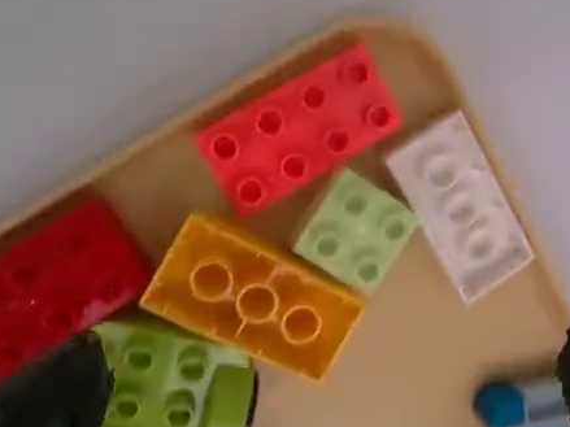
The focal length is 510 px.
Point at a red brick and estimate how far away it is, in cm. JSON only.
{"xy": [299, 129], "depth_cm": 16.7}
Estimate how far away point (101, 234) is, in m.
0.151
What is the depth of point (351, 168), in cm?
17.9
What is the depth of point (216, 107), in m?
0.167
